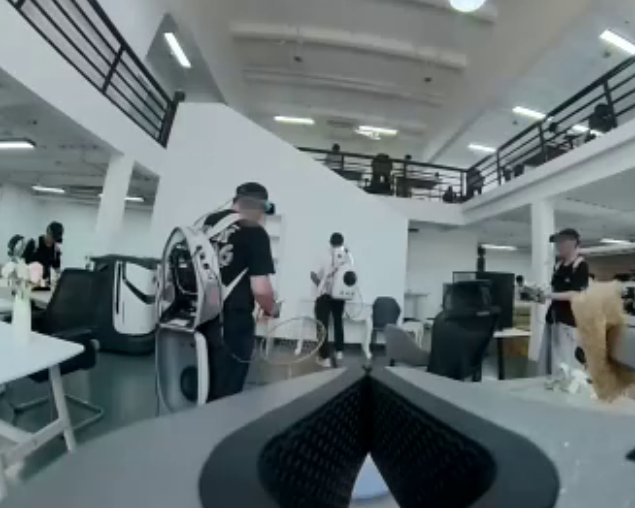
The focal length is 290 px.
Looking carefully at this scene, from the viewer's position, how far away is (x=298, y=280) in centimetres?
411.3

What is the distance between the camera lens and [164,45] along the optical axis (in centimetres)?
430.0

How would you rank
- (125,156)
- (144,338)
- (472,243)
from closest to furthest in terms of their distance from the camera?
(144,338), (125,156), (472,243)

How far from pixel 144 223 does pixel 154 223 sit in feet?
4.887

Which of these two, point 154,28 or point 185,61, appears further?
point 185,61

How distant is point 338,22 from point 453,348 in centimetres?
606.5

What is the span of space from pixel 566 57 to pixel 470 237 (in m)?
4.404

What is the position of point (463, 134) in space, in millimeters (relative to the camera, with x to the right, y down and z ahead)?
(3550, -2956, 6253)

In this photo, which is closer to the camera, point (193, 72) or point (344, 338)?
point (344, 338)

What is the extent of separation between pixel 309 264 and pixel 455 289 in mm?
2942

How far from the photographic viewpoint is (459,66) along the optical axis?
5.157 metres

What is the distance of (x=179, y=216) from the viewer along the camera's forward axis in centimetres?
408.7

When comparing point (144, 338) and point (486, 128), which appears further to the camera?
point (486, 128)

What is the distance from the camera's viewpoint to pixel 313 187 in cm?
425.7

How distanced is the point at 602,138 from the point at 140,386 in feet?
17.412

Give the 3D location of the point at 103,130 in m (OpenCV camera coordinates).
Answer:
(-2.517, -1.340, 2.912)

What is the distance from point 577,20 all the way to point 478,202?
3749 millimetres

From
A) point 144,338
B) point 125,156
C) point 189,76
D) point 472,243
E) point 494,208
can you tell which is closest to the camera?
point 144,338

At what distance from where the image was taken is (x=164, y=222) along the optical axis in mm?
4080

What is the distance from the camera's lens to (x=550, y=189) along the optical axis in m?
3.221

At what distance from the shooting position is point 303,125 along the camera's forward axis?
7808mm

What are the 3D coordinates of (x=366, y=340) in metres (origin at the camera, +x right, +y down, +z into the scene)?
(0.640, 1.195, 3.916)

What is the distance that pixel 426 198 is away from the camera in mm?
5856
